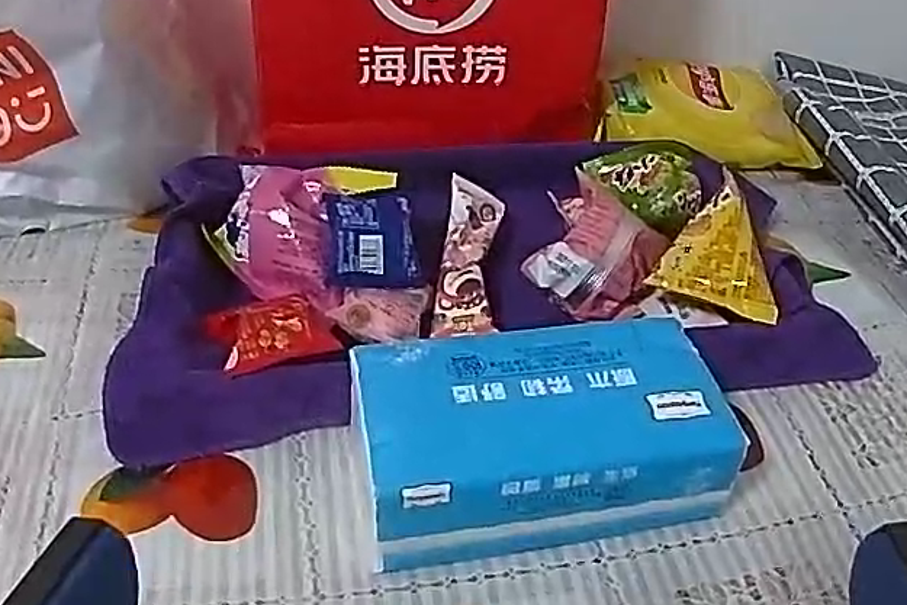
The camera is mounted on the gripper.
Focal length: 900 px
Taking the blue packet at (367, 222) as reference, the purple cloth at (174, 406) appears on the left side in the photo.
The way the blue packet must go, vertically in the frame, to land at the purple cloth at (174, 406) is down.
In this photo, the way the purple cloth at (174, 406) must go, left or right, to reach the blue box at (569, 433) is right.
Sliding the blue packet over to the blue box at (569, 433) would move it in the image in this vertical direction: down.
